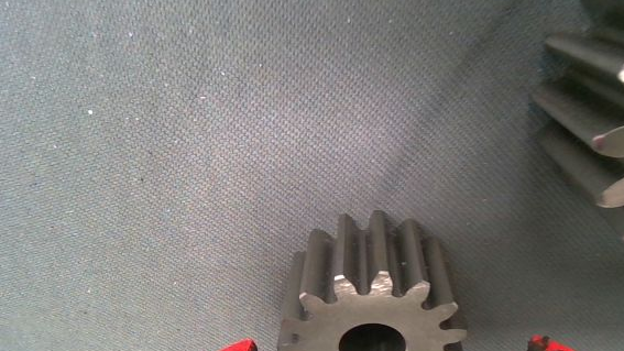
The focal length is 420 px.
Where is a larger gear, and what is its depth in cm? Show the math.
Position in the image: (370, 320)
Edges: (286, 295), (458, 318)
Size in the image = sqrt((458 - 286)**2 + (318 - 295)**2) = 174 px
Real size ~ 3.7 cm
Depth = focal length * real size / size in the image = 420 * 3.7 / 174 = 8.9 cm
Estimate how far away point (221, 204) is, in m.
0.100
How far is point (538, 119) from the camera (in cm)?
8.9
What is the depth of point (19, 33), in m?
0.080
